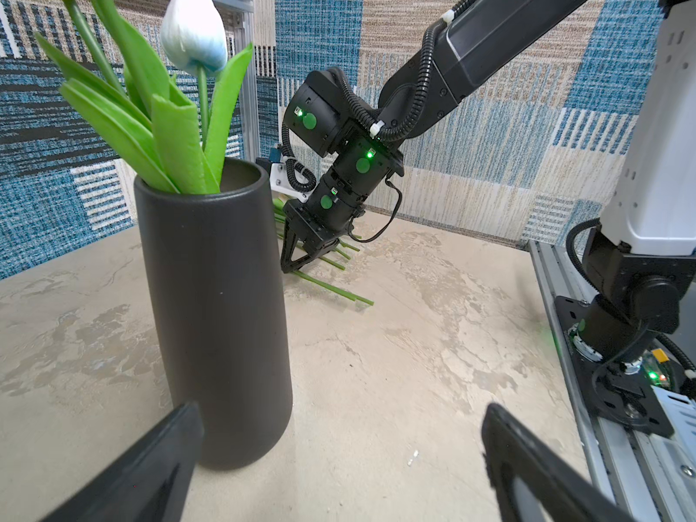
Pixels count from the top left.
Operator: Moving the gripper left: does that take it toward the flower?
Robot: yep
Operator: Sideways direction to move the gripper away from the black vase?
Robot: right
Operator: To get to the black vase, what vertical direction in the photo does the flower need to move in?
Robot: down
